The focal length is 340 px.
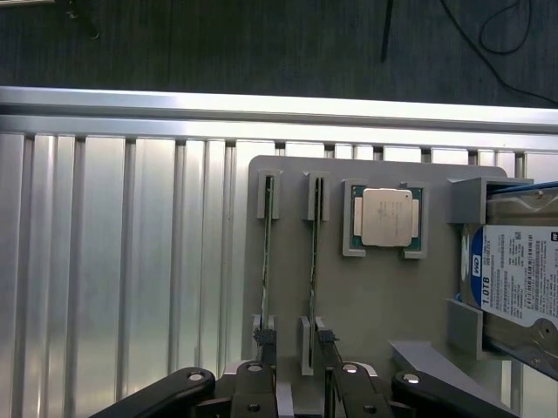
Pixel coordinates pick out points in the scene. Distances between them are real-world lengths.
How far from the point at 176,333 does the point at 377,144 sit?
8.79 inches

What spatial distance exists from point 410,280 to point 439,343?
55 millimetres

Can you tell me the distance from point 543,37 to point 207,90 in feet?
3.84

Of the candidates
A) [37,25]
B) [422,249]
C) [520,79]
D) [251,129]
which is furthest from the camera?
[520,79]

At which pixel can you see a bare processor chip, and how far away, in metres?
(385,219), 0.255 metres

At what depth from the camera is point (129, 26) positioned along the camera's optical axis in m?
1.11

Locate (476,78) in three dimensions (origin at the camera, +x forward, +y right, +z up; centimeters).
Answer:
(116.0, 67.7, 45.9)

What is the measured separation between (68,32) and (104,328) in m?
1.20

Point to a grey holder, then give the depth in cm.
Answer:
(375, 297), 26.6 cm

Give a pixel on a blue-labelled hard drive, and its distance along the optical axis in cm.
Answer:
(523, 279), 19.9 cm

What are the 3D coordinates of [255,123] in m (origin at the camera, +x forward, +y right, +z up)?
(0.284, -0.019, 0.075)

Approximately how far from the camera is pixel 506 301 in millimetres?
212

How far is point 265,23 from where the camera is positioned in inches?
44.55

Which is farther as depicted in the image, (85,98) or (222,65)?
(222,65)

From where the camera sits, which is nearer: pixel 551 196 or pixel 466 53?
pixel 551 196

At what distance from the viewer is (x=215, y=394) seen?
0.330ft

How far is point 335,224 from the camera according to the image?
265 mm

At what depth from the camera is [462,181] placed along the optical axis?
256mm

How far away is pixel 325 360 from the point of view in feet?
0.39

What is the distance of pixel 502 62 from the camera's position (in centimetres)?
116.8
